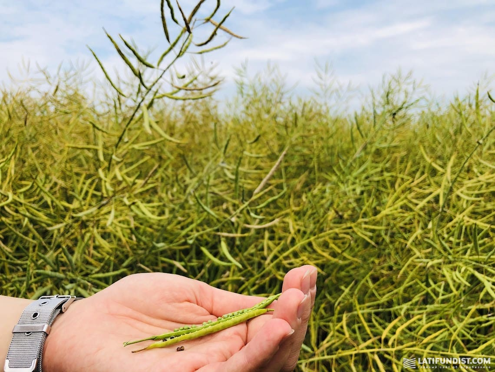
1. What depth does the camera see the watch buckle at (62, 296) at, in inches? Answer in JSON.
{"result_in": 16.2}
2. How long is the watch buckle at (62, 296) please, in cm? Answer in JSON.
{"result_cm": 1.9}
